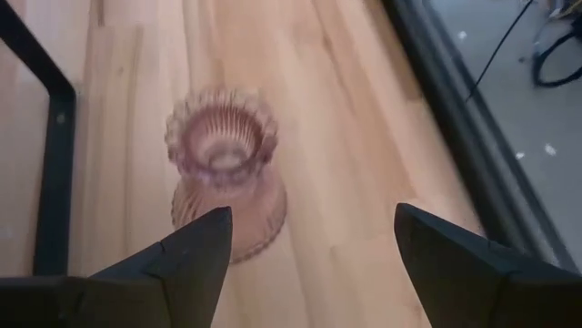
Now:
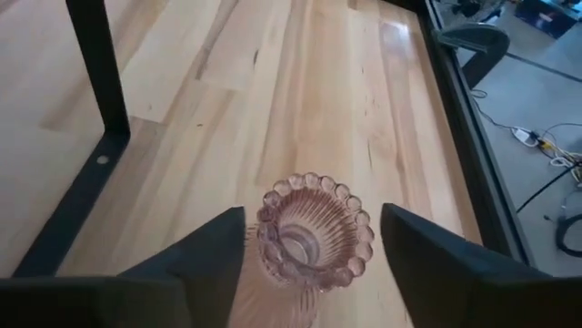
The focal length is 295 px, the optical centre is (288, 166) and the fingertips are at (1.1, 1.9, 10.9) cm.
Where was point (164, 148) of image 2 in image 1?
[94, 102]
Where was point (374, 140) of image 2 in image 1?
[297, 30]
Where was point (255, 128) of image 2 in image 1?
[175, 49]
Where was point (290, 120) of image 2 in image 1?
[207, 33]
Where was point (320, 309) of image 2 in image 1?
[281, 175]
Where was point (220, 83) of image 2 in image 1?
[125, 21]
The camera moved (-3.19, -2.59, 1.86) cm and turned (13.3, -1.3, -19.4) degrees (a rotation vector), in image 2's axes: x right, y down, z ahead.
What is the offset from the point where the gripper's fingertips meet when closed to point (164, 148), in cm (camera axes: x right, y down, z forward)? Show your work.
Match in image 1: (94, 102)
Lens distortion: small
With the camera's turn undone = (94, 102) rotated by (-13.3, 1.3, 19.4) degrees = (131, 115)
Shift in x = 131 - 164 = -33 px
Pixels from centre = 131 - 288 = -157 px
Depth = (focal length · move right - pixels from centre · move ahead) / shift = (295 · (-3.19) - (-157) · 1.86) / (-33) = (-941.05 - (-292.02)) / (-33) = -649.03 / (-33) = 19.7 cm
Right of the camera = (x - centre x) · depth / focal length = (164 - 288) · 19.7 / 295 = -8.3 cm
Down from the camera = (y - centre y) · depth / focal length = (148 - 166) · 19.7 / 295 = -1.2 cm
From the fingertips = (right, down, depth) - fingertips = (-8.3, -1.2, 19.7) - (1.1, 1.9, 10.9) = (-9.4, -3.1, 8.8) cm
Is that point where the fingertips would close? no
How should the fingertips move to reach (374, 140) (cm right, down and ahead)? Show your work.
Match in image 1: (297, 30)
Lens distortion: small
With the camera's turn undone = (297, 30) rotated by (-13.3, 1.3, 19.4) degrees = (333, 116)
Shift in x = 333 - 374 = -41 px
Pixels from centre = 333 - 288 = 45 px
Depth = (focal length · move right - pixels from centre · move ahead) / shift = (295 · (-3.19) - 45 · 1.86) / (-41) = (-941.05 - 83.7) / (-41) = -1024.75 / (-41) = 25.0 cm
Right of the camera = (x - centre x) · depth / focal length = (374 - 288) · 25.0 / 295 = 7.3 cm
Down from the camera = (y - centre y) · depth / focal length = (140 - 166) · 25.0 / 295 = -2.2 cm
From the fingertips = (right, down, depth) - fingertips = (7.3, -2.2, 25.0) - (1.1, 1.9, 10.9) = (6.2, -4.1, 14.1) cm
Is that point where the fingertips would close? no
